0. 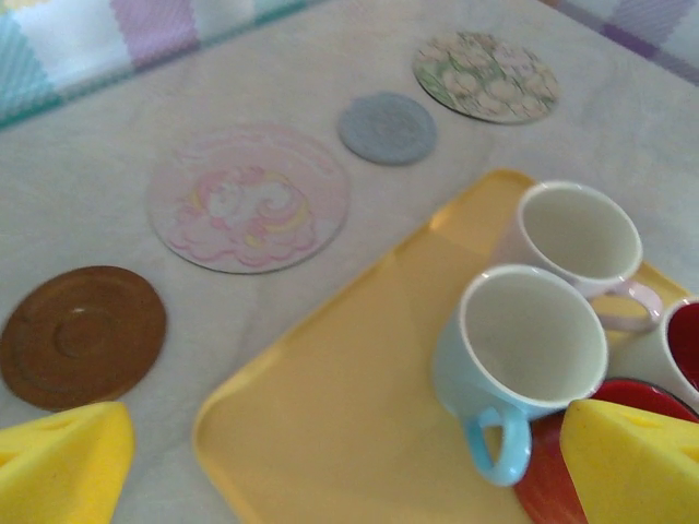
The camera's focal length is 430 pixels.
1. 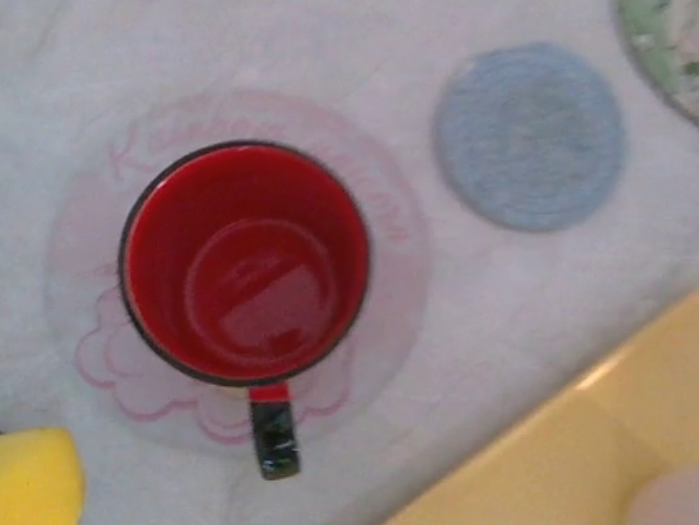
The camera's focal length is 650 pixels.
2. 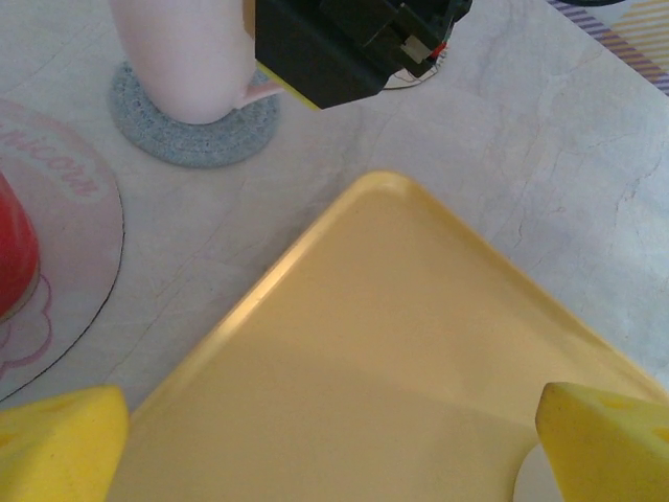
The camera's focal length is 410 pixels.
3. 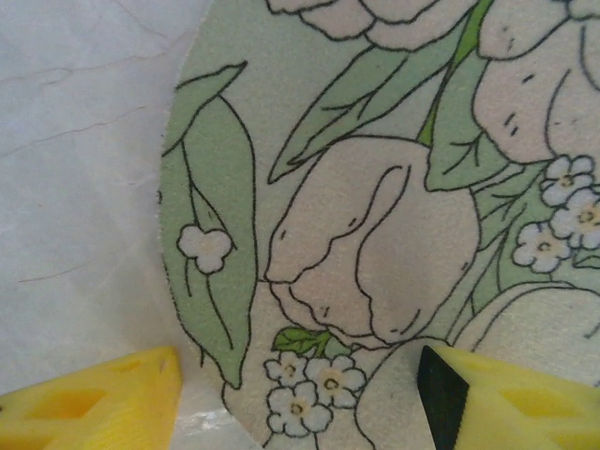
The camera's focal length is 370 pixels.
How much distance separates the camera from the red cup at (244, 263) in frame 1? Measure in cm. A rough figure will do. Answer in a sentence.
The picture puts the red cup at (244, 263) in frame 1 at a depth of 31 cm.
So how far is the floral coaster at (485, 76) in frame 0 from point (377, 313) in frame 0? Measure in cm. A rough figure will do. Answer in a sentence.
The Euclidean distance from the floral coaster at (485, 76) in frame 0 to point (377, 313) in frame 0 measures 36 cm.
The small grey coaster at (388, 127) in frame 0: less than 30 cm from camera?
No
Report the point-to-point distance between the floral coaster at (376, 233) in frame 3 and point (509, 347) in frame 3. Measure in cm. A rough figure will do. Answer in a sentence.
The real-world distance between the floral coaster at (376, 233) in frame 3 and point (509, 347) in frame 3 is approximately 5 cm.
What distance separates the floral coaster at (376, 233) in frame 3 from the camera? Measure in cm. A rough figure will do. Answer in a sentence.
The floral coaster at (376, 233) in frame 3 is at a depth of 8 cm.
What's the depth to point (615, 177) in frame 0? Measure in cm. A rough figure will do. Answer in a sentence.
From where the picture was taken, point (615, 177) in frame 0 is about 45 cm away.
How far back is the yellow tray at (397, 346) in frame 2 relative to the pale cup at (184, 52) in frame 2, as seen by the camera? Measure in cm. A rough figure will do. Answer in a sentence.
Relative to the pale cup at (184, 52) in frame 2, the yellow tray at (397, 346) in frame 2 is further back by 5 cm.
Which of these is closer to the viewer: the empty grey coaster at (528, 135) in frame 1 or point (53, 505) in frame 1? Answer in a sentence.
Of the two, the empty grey coaster at (528, 135) in frame 1 and point (53, 505) in frame 1, the one nearest the camera is point (53, 505) in frame 1.
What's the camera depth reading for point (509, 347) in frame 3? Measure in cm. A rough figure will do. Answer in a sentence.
The distance from the camera to point (509, 347) in frame 3 is 9 cm.
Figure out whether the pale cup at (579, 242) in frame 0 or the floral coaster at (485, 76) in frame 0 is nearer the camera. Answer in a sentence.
Of the pale cup at (579, 242) in frame 0 and the floral coaster at (485, 76) in frame 0, the one nearer the lens is the pale cup.
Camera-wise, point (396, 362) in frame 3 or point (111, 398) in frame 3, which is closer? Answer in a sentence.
Between point (396, 362) in frame 3 and point (111, 398) in frame 3, the lens is nearest to point (111, 398) in frame 3.
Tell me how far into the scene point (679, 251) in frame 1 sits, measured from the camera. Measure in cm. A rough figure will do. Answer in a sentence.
The camera depth at point (679, 251) in frame 1 is 34 cm.
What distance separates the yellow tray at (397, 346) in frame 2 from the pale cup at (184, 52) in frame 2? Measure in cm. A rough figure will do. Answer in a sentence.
The straight-line distance between the yellow tray at (397, 346) in frame 2 and the pale cup at (184, 52) in frame 2 is 19 cm.
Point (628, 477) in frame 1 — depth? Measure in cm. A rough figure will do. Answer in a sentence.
Point (628, 477) in frame 1 appears at a camera distance of 31 cm.
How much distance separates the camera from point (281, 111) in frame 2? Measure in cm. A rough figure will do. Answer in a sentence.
Along the camera's viewing axis, point (281, 111) in frame 2 is 28 cm out.
